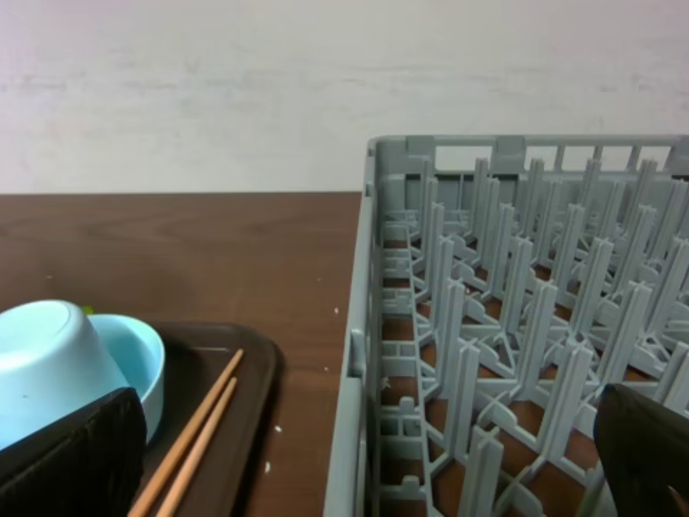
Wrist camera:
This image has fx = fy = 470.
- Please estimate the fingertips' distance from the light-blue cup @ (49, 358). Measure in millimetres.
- 208 millimetres
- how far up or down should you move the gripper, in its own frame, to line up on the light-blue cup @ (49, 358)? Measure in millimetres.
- down by 72 millimetres
